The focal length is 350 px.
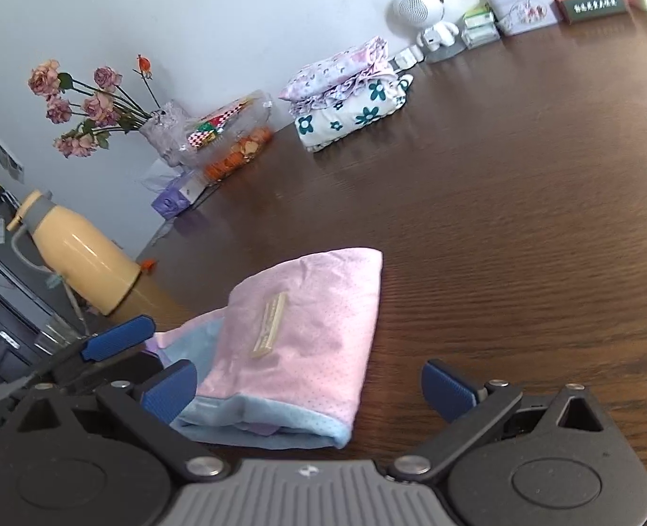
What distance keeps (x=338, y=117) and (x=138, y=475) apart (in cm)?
43.8

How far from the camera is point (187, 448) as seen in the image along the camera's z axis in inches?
2.25

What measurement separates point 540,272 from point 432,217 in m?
0.10

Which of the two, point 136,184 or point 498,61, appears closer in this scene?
point 498,61

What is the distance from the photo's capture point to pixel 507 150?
231mm

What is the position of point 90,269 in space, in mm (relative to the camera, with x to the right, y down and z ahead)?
(-481, 9, 619)

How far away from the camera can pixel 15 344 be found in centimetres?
305.2

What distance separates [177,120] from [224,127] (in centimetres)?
23.1

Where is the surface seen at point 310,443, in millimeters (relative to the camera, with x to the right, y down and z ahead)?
(-6, 87, 156)

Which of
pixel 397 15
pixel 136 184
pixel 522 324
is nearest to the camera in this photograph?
pixel 522 324

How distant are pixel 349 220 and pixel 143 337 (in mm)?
188

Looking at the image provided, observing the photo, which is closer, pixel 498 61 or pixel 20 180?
pixel 498 61

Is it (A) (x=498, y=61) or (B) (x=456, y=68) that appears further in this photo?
(B) (x=456, y=68)

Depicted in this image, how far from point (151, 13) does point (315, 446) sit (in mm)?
929

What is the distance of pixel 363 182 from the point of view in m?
0.33

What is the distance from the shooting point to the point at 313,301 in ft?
0.65

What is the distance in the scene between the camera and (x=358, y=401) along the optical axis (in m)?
0.16

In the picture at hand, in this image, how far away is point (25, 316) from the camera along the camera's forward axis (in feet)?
10.45

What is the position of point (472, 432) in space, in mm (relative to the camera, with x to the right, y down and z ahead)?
(32, 36, 65)

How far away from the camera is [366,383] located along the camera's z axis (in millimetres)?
175

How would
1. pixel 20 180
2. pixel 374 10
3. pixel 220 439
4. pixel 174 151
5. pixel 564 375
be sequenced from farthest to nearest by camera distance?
pixel 20 180 → pixel 174 151 → pixel 374 10 → pixel 220 439 → pixel 564 375

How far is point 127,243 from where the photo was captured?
170.6 cm

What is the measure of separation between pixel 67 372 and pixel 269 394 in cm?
14.3
